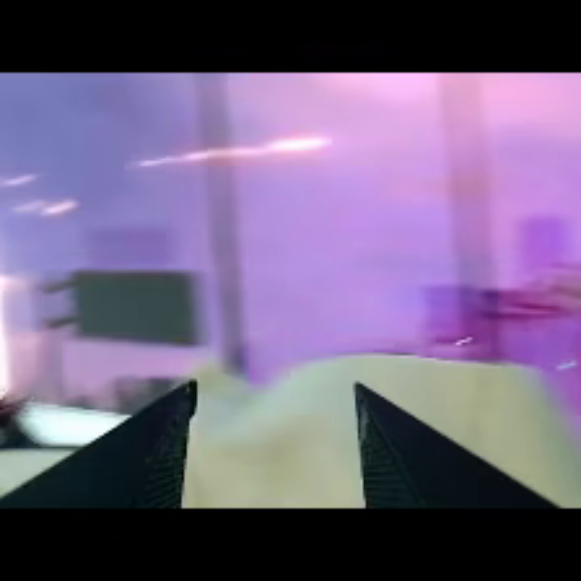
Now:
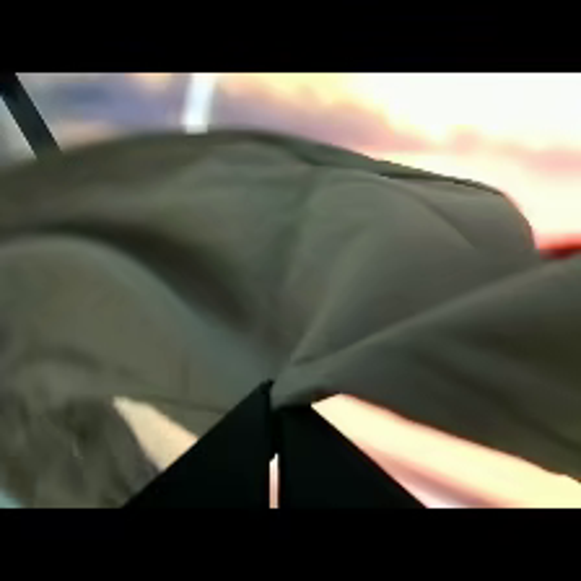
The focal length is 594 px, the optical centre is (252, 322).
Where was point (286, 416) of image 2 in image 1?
on the gripper
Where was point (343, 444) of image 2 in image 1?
on the gripper
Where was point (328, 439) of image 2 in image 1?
on the gripper
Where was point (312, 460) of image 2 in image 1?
on the gripper
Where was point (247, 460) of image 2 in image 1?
on the gripper
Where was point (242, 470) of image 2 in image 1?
on the gripper
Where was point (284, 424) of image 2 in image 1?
on the gripper
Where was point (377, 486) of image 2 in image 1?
on the gripper
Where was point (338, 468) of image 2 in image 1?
on the gripper
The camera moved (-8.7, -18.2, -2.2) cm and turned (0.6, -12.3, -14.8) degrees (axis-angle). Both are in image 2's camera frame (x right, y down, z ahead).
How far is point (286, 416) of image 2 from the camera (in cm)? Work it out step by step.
In image 1: it moves with the camera, so can't triangulate
Estimated depth ≈ 14.1 cm
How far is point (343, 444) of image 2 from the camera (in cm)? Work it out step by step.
In image 1: it moves with the camera, so can't triangulate
Estimated depth ≈ 12.3 cm
